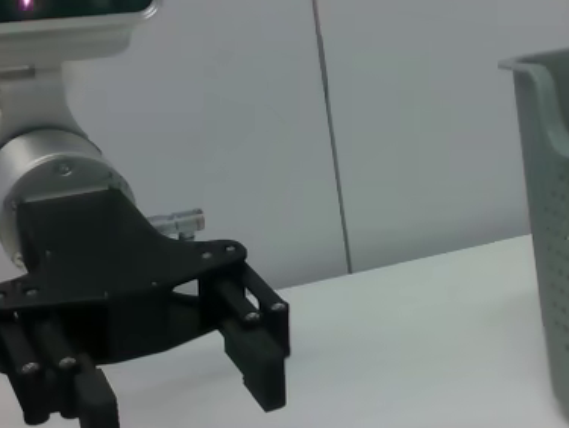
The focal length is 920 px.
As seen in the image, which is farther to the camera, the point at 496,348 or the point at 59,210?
the point at 496,348

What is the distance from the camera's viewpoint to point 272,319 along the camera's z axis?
1.182 ft

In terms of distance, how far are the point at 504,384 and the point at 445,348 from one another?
0.232 ft

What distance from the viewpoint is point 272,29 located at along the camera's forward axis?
2.592 feet

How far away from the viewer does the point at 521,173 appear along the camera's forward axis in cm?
86.8

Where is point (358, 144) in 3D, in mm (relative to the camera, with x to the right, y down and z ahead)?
(67, -63, 830)

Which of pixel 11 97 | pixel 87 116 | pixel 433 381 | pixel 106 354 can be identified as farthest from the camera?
pixel 87 116

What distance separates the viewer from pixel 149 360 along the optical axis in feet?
2.193

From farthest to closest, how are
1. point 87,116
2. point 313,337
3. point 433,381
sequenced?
1. point 87,116
2. point 313,337
3. point 433,381

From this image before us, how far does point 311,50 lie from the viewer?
0.802m

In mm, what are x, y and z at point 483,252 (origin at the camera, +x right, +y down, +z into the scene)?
(177, 34, 812)

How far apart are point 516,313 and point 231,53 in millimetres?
325

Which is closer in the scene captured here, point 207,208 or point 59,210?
point 59,210

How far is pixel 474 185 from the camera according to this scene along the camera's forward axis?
2.827 feet

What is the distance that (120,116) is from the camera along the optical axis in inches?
30.51

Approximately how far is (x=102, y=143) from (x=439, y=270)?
30.3 cm

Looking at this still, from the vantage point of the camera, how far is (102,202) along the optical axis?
39.8cm

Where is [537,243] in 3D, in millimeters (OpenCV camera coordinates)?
(130, 15, 469)

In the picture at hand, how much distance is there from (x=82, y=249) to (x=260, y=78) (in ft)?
1.479

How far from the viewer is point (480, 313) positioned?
2.175 ft

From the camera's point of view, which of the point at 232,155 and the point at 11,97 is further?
the point at 232,155

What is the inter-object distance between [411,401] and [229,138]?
13.28 inches

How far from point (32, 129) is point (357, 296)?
365mm
